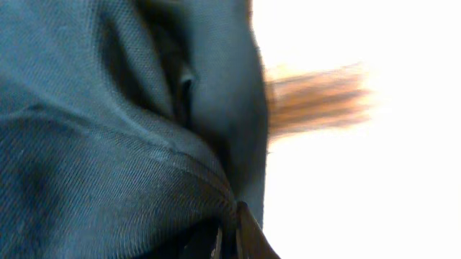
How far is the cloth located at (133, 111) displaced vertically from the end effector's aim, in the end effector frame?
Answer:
Up by 3.4 centimetres
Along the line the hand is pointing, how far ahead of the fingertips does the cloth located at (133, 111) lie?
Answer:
2.8 centimetres
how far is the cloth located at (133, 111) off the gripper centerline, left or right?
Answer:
Left by 4.3 centimetres
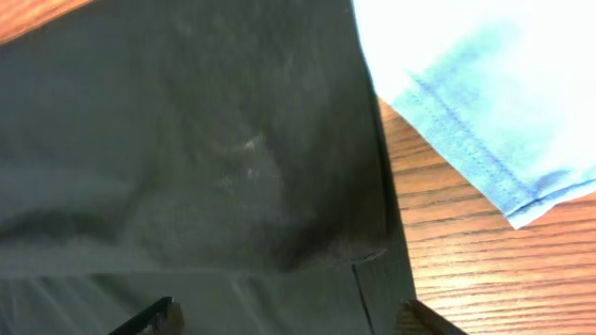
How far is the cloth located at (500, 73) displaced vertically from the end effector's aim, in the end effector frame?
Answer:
Up by 5.7 centimetres
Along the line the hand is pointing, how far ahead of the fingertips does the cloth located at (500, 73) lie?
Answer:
7.3 centimetres
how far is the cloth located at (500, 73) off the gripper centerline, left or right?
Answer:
Right by 8.4 centimetres
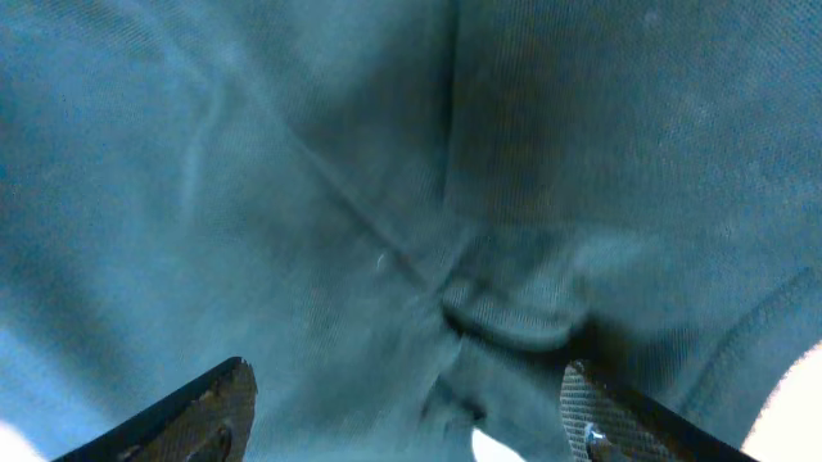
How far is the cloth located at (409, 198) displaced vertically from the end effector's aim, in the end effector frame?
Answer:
Up by 2.7 centimetres
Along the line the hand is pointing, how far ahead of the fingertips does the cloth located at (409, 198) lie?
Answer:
4.7 centimetres
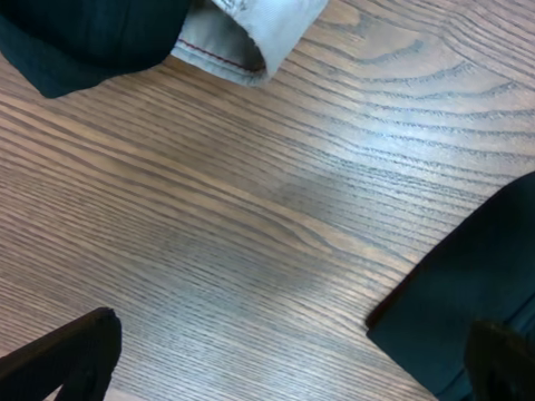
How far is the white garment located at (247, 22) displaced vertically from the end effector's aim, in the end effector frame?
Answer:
Up by 7.3 centimetres
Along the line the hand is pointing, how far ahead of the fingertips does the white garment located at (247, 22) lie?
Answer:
5.4 centimetres
